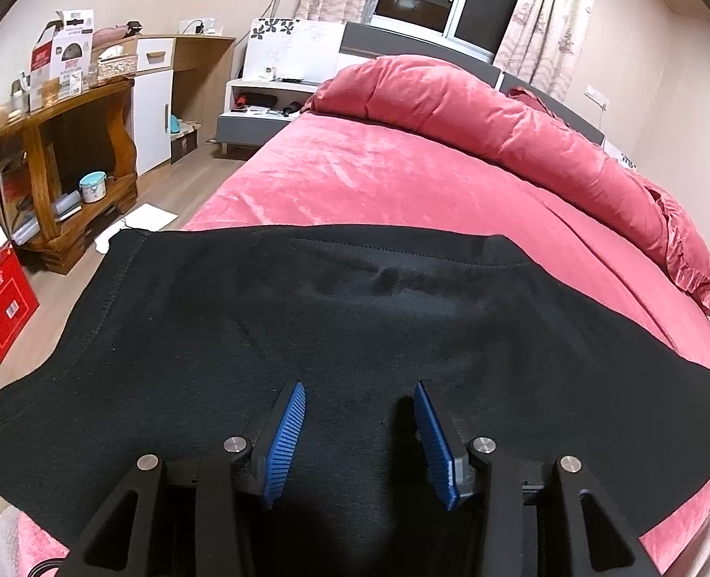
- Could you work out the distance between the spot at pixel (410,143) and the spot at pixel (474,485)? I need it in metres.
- The distance is about 0.589 m.
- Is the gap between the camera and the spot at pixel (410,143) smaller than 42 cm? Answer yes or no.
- No
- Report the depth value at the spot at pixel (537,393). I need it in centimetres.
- Somewhere near 14.1 cm.
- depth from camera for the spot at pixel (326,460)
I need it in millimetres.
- Approximately 105 mm.
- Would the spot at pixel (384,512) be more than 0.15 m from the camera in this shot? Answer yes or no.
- No
